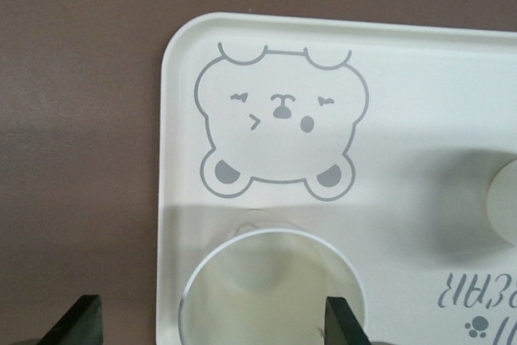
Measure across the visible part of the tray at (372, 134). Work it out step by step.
True size ≈ 20.3 cm
Opposite edges: (160, 199), (485, 200)
Size in the image = √((485 − 160)² + (200 − 199)²) = 325 px
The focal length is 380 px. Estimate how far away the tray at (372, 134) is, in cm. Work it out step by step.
Depth = focal length × true size / size in the image = 380 × 20.3 / 325 = 23.7 cm
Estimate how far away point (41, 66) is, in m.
0.22
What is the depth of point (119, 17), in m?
0.22
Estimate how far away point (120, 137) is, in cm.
22.5
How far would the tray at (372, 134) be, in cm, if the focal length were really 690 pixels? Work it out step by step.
Depth = focal length × true size / size in the image = 690 × 20.3 / 325 = 43.1 cm
